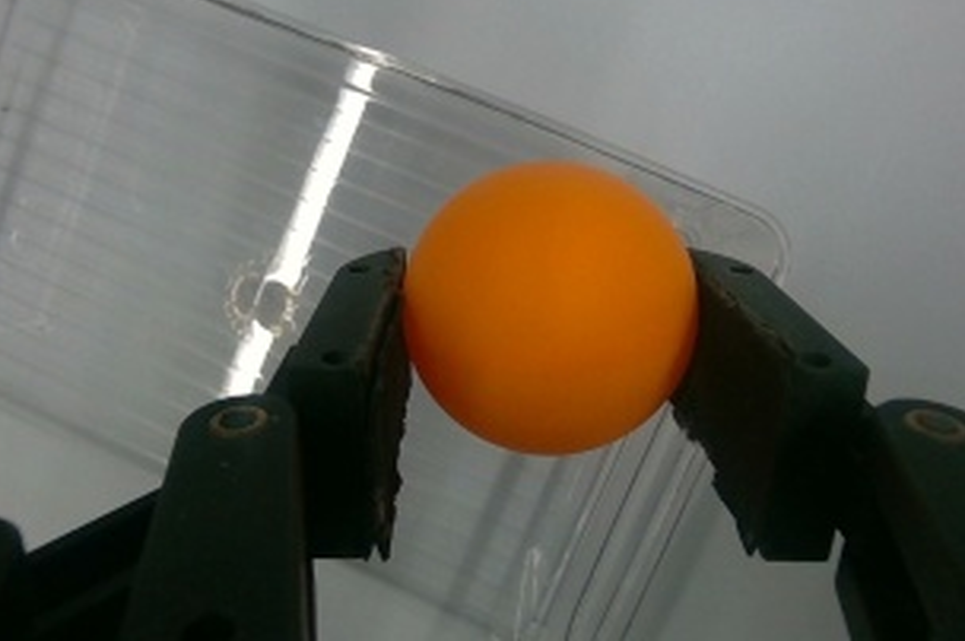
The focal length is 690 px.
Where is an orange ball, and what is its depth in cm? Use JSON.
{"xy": [550, 284], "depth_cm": 7.5}
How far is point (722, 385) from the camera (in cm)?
7.7
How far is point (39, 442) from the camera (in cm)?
25.5
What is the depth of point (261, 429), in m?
0.06
